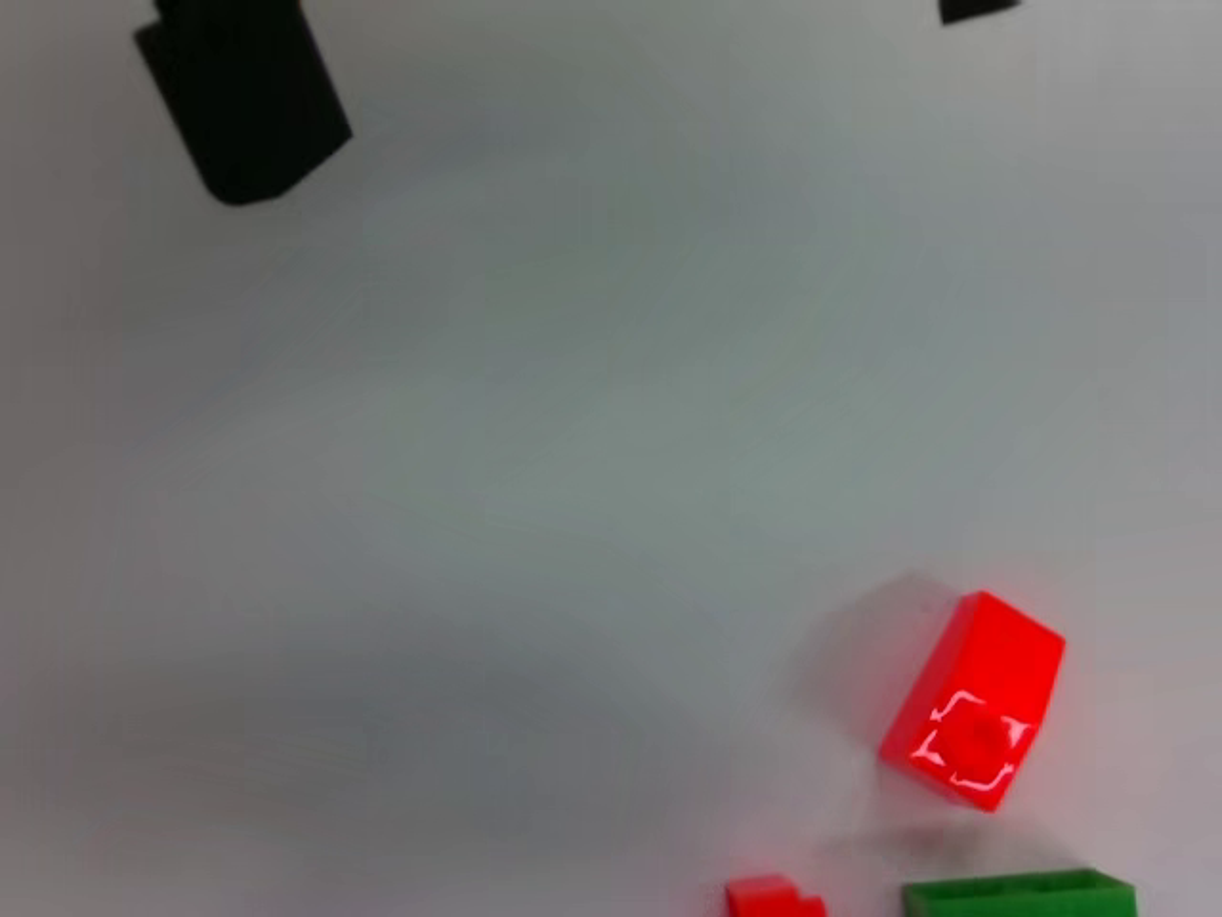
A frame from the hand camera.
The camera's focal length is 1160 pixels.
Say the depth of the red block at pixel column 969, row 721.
Roughly 0.177 m from the viewpoint.

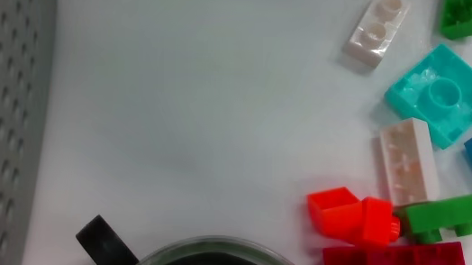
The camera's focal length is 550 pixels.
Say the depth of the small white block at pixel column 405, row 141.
Roughly 0.210 m from the viewpoint.

